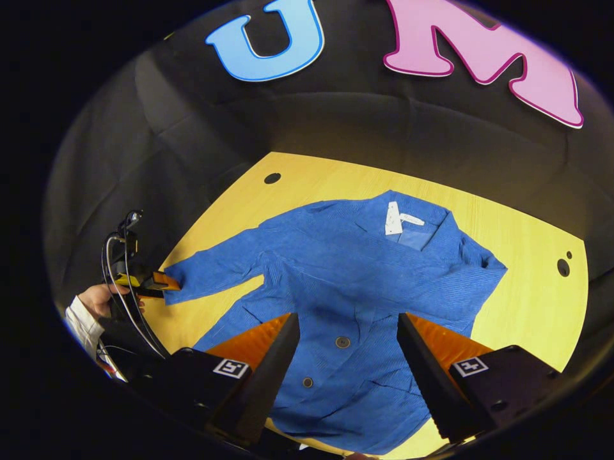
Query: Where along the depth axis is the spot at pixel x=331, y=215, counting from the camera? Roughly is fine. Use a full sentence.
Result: The distance between the lens and the spot at pixel x=331, y=215 is 18 in.
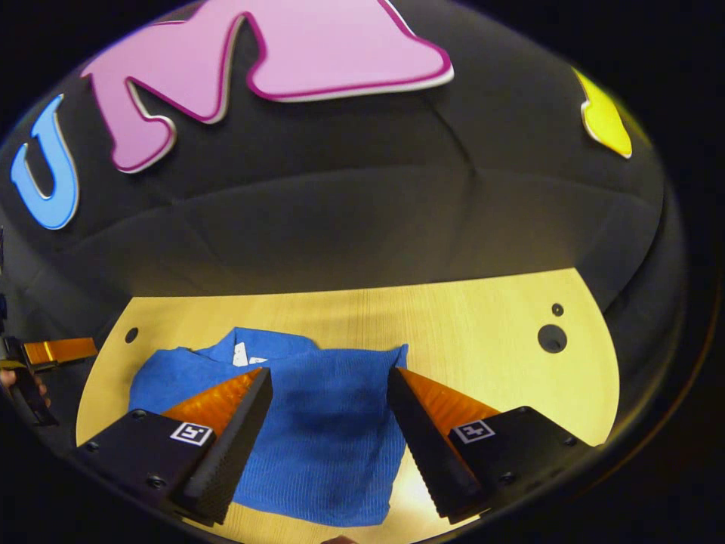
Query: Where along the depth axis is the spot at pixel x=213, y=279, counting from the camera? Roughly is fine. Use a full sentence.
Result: The distance between the lens and the spot at pixel x=213, y=279 is 15 in.
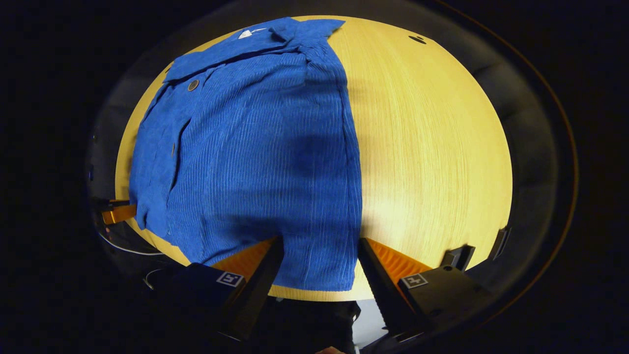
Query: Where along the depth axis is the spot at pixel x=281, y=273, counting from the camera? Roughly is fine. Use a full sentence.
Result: The distance between the lens and the spot at pixel x=281, y=273 is 5 in.
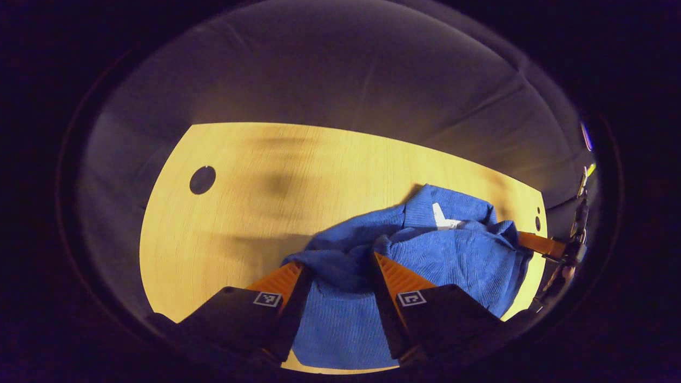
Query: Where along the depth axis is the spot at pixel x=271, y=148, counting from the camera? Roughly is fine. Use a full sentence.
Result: The distance between the lens and the spot at pixel x=271, y=148 is 11 in.
